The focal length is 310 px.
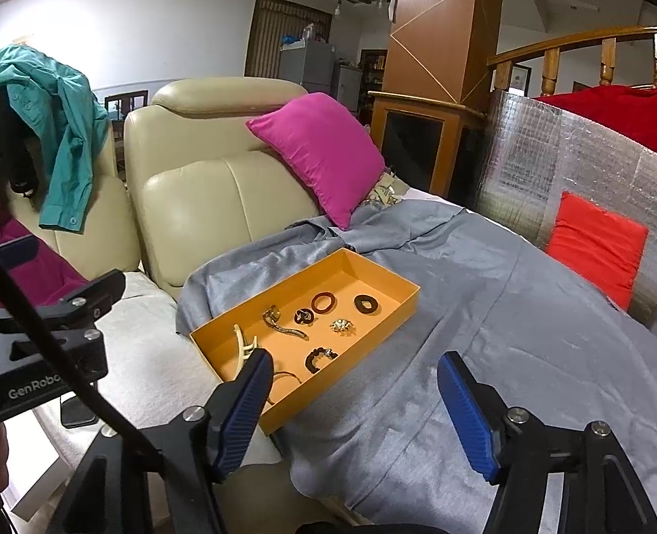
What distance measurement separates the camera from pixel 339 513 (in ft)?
1.572

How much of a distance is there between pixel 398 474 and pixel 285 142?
750 millimetres

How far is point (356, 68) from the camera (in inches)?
171.69

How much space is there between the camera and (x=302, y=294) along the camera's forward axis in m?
0.610

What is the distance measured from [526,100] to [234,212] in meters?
1.153

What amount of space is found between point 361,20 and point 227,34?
2.684 metres

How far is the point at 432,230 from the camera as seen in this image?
0.870 m

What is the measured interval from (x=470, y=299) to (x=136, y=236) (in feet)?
2.799

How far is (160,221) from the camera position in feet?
2.116

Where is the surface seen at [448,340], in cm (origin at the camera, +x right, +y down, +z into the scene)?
(21.9, 13.4, 51.8)

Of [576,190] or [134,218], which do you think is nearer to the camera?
[134,218]

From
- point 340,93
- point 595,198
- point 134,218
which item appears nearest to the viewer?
point 134,218

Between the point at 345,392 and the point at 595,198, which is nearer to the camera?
the point at 345,392

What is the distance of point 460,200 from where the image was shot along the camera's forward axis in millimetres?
1240

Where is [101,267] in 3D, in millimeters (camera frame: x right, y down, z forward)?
(-553, 0, 593)

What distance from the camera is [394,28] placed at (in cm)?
99.5

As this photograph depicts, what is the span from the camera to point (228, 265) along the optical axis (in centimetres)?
68.0

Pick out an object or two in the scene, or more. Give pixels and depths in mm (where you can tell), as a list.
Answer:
- foil board (591, 181): 820 mm
- red ring (323, 302)
- gold brooch (342, 326): 524 mm
- grey cloth (521, 320): 588 mm
- black ring (366, 303)
- orange tray (400, 307): 502 mm
